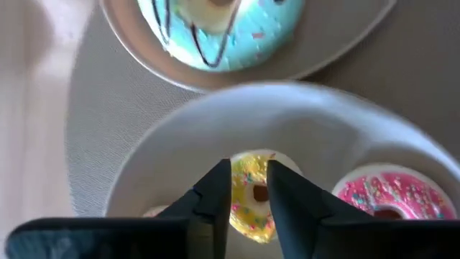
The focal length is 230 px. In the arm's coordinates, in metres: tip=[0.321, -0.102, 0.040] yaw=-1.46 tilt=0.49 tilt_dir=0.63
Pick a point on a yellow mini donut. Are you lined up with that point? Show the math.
Yellow mini donut: pixel (249, 201)
Where the gripper would land: (256, 170)
Offset right in the picture ≈ -0.004 m
Offset up in the picture ≈ -0.017 m
Picture right, in the arm's axes = (cos(yaw), sin(yaw)) = (cos(-1.46), sin(-1.46)) = (0.111, -0.994)
Picture up, in the arm's axes = (-sin(yaw), cos(yaw)) = (0.994, 0.111)
Move = offset right * picture right + offset up * picture up = -0.004 * (0.111, -0.994) + (-0.017) * (0.994, 0.111) = (-0.017, 0.002) m
New position = tip + move = (0.321, -0.102) + (-0.017, 0.002) = (0.304, -0.100) m
Length of the move = sqrt((-0.017)^2 + 0.002^2) = 0.017 m
Lined up (within 0.02 m)? 0.017 < 0.02, so yes
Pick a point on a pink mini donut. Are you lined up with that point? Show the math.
Pink mini donut: pixel (384, 196)
Where the gripper would land: (256, 170)
Offset right in the picture ≈ 0.058 m
Offset up in the picture ≈ -0.010 m
Picture right, in the arm's axes = (cos(yaw), sin(yaw)) = (cos(-1.46), sin(-1.46)) = (0.111, -0.994)
Picture up, in the arm's axes = (-sin(yaw), cos(yaw)) = (0.994, 0.111)
Move = offset right * picture right + offset up * picture up = 0.058 * (0.111, -0.994) + (-0.010) * (0.994, 0.111) = (-0.004, -0.059) m
New position = tip + move = (0.321, -0.102) + (-0.004, -0.059) = (0.317, -0.161) m
Length of the move = sqrt((-0.004)^2 + (-0.059)^2) = 0.059 m
Lined up (within 0.02 m)? 0.059 >= 0.02, so no
